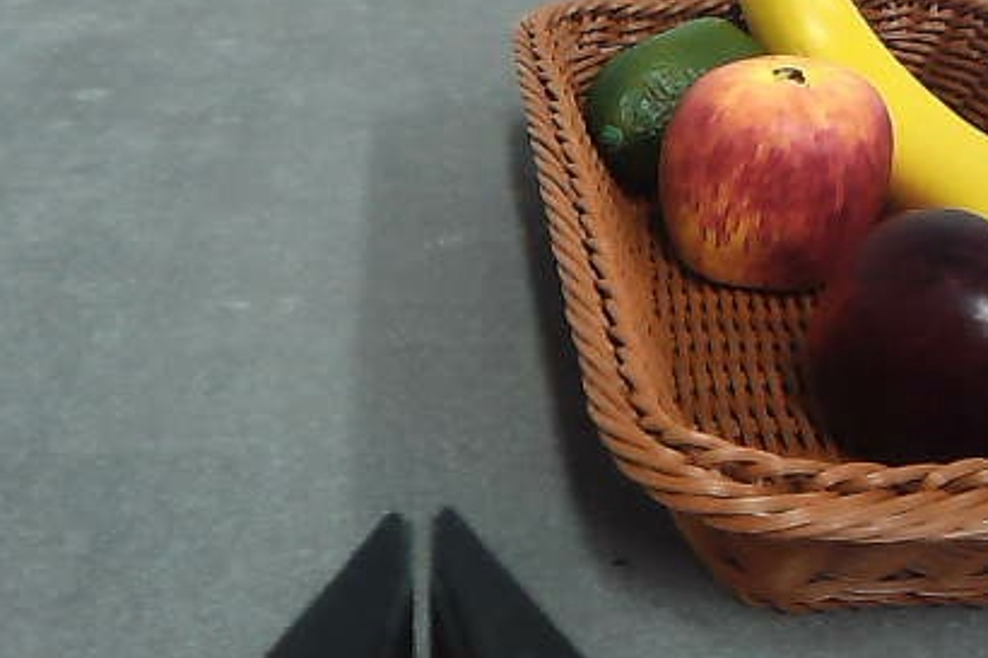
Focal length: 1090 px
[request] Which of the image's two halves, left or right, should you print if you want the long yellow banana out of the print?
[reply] left
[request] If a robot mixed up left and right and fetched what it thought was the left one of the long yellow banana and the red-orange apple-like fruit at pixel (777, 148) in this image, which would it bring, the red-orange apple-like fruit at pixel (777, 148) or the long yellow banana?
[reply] the long yellow banana
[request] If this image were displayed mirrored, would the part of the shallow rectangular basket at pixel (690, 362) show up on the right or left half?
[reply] left
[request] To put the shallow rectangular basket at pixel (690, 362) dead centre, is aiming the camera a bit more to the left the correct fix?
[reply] no
